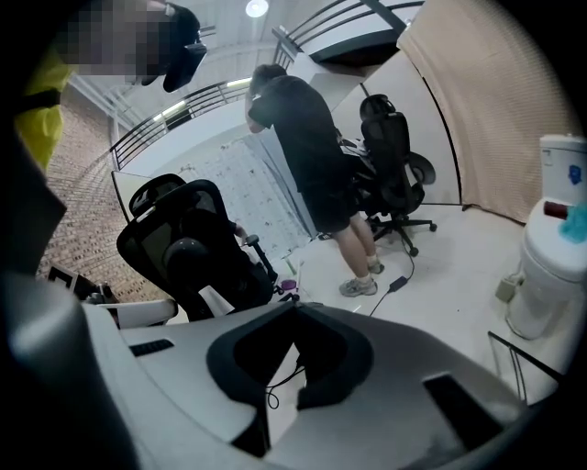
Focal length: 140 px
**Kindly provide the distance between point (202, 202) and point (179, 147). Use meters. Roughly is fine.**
2.68m

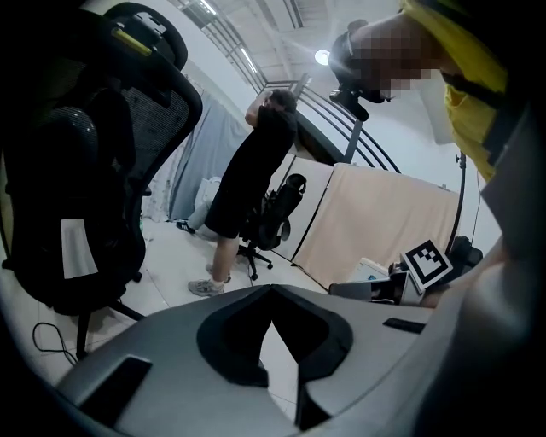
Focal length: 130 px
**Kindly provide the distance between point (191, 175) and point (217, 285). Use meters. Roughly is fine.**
1.43m

